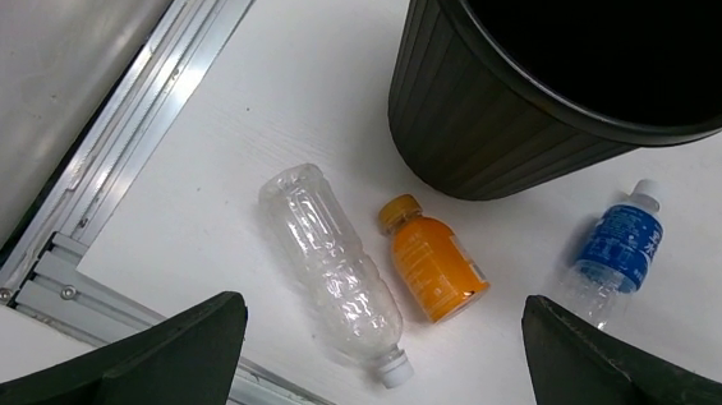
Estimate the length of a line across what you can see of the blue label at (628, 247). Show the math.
Actual size ≈ 6.1 cm
Edges: (595, 227), (651, 261)
Apparent size = √((651 - 595)² + (261 - 227)²) = 66 px
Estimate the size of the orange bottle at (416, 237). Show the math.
Actual size ≈ 11.8 cm
Edges: (392, 200), (463, 307)
Apparent size = √((463 - 392)² + (307 - 200)²) = 128 px
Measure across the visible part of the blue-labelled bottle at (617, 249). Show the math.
Actual size ≈ 6.2 cm
Edges: (592, 234), (648, 268)
Apparent size = √((648 - 592)² + (268 - 234)²) = 66 px
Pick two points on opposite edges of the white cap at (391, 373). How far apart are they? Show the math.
Actual size ≈ 3.0 cm
Edges: (381, 381), (409, 362)
Apparent size = √((409 - 381)² + (381 - 362)²) = 34 px
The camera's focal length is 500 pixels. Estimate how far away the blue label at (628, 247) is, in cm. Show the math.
Distance = focal length · actual size / apparent size = 500 · 6.1 / 66 = 46.2 cm
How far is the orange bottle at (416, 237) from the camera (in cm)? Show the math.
Distance = focal length · actual size / apparent size = 500 · 11.8 / 128 = 46.1 cm
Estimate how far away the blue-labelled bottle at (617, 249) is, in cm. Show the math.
Distance = focal length · actual size / apparent size = 500 · 6.2 / 66 = 47.0 cm
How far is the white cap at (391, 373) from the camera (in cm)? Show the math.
Distance = focal length · actual size / apparent size = 500 · 3.0 / 34 = 44.1 cm
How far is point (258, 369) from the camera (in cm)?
45.7
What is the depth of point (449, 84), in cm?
31.5
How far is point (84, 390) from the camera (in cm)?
7.8
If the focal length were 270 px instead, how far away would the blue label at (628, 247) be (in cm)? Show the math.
Distance = focal length · actual size / apparent size = 270 · 6.1 / 66 = 25.0 cm
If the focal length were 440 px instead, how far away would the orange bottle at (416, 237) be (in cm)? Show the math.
Distance = focal length · actual size / apparent size = 440 · 11.8 / 128 = 40.6 cm
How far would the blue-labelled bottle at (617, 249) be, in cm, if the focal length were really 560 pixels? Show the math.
Distance = focal length · actual size / apparent size = 560 · 6.2 / 66 = 52.6 cm
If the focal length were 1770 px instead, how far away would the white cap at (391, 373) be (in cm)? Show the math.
Distance = focal length · actual size / apparent size = 1770 · 3.0 / 34 = 156.2 cm
